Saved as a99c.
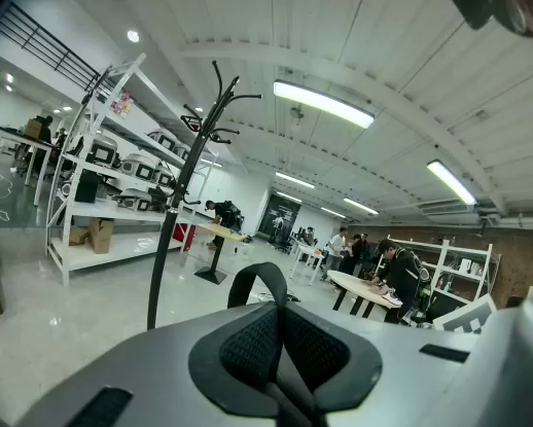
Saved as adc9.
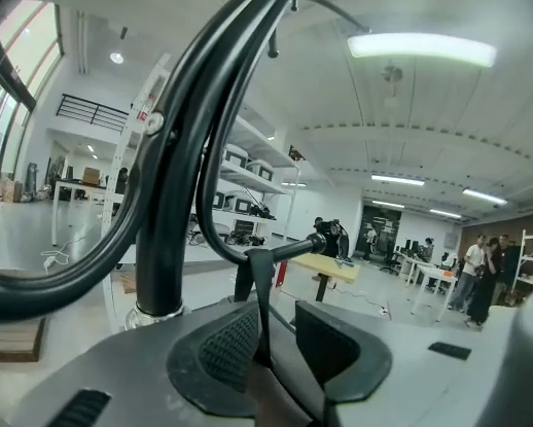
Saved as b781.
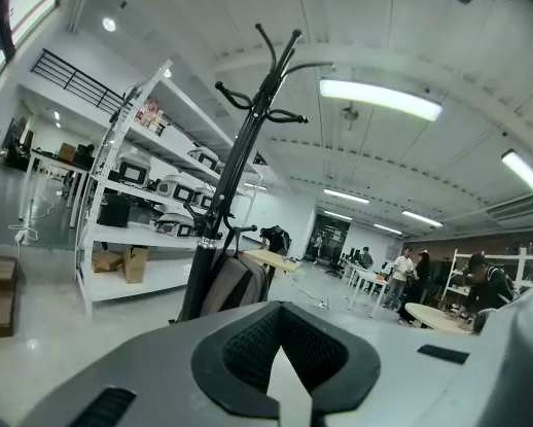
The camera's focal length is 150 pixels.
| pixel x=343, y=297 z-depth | 3.08 m |
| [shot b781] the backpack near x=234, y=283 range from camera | 0.35 m |
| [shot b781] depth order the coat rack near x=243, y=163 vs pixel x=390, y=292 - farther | pixel x=390, y=292 |
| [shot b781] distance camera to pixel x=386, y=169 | 2.37 m |
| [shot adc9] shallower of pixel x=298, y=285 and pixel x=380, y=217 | pixel x=298, y=285 |
